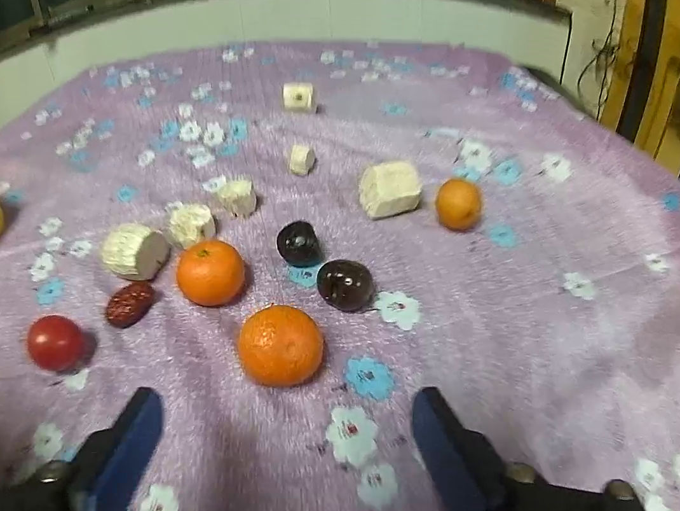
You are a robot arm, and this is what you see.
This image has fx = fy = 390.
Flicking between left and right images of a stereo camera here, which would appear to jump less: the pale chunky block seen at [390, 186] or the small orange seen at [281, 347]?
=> the pale chunky block
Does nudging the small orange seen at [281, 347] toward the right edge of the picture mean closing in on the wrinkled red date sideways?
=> no
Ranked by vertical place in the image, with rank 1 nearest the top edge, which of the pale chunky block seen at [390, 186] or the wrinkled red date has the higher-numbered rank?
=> the wrinkled red date
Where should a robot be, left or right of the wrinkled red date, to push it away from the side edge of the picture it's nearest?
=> left
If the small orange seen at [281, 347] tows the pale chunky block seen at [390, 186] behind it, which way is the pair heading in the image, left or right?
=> left
